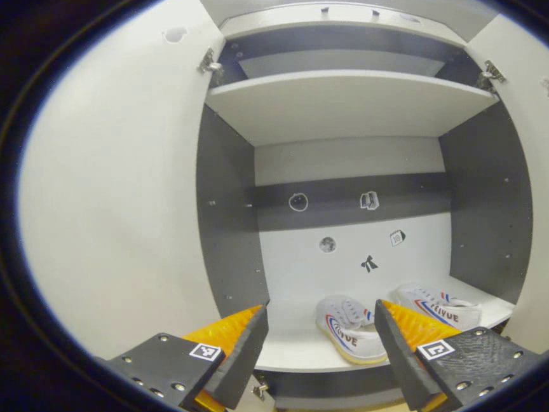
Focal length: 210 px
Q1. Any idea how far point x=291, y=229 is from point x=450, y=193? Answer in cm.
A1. approximately 45.8 cm

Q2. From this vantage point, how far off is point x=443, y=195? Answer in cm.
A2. approximately 41.6 cm

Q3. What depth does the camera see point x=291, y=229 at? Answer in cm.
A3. approximately 51.1 cm

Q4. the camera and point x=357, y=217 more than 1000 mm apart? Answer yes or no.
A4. no

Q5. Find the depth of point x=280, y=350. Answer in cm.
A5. approximately 29.2 cm

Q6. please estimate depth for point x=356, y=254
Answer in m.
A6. approximately 0.475 m

